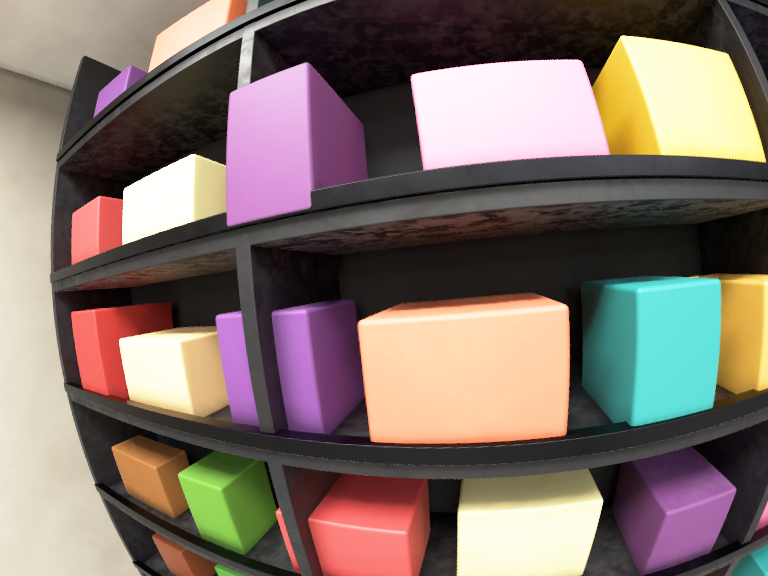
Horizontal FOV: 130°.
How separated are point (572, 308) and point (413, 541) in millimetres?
588

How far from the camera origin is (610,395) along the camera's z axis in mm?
434

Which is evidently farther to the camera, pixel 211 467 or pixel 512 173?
pixel 211 467

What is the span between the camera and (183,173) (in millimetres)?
567

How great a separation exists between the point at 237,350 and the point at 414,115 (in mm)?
653

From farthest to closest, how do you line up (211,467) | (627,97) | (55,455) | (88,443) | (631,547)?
(55,455) → (88,443) → (211,467) → (631,547) → (627,97)

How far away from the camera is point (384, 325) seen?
0.44m

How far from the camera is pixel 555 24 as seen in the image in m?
0.48

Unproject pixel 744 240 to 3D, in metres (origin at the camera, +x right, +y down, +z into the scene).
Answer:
(0.727, -0.096, 0.398)

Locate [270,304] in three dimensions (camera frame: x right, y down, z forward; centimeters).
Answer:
(-18.4, 2.7, 52.8)

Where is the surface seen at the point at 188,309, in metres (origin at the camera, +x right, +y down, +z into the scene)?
(-0.627, 0.069, 0.960)

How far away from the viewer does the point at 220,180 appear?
0.64 metres

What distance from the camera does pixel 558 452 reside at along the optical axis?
36.9 centimetres

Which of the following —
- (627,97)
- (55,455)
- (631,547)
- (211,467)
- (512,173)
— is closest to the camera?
(512,173)

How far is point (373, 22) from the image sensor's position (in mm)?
505

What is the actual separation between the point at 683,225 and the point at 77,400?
176.6 centimetres

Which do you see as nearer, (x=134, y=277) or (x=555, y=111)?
(x=555, y=111)

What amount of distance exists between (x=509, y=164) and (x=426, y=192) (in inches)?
4.31

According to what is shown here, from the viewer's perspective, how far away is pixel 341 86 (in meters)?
0.73

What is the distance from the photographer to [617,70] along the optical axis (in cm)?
40.1

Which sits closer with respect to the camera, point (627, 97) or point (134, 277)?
point (627, 97)

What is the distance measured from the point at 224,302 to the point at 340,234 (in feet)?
1.97

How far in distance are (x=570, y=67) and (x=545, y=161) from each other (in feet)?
0.64
